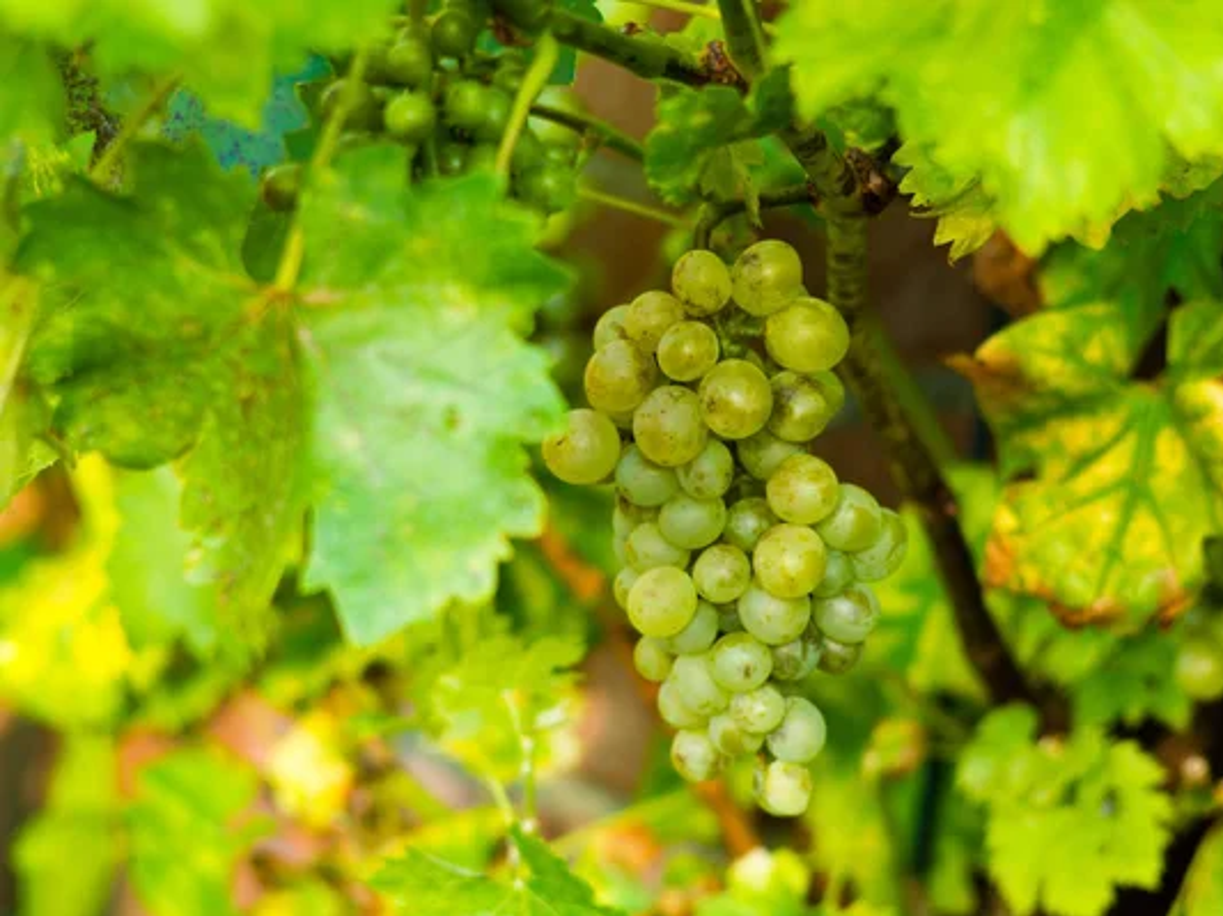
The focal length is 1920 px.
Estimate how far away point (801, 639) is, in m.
0.426
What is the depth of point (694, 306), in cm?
40.8
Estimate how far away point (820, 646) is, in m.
0.430
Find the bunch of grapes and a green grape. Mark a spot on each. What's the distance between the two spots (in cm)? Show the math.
Bunch of grapes: pixel (730, 508), depth ≈ 42.6 cm
Green grape: pixel (806, 336), depth ≈ 40.3 cm
Offset across the image ≈ 4.0 cm
Depth offset = 42.6 − 40.3 = 2.3 cm
Distance = √(offset across the image² + depth offset²) = √(4.0² + 2.3²) = 4.6 cm
